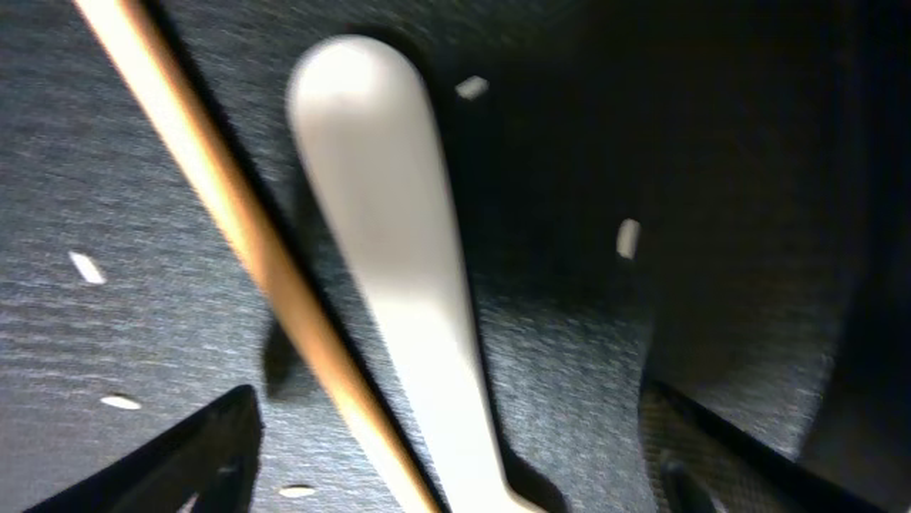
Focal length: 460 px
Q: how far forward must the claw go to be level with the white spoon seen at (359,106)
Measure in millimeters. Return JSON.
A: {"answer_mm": 11}
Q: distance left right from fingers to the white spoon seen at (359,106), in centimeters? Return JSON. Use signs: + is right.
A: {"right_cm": -1.6}
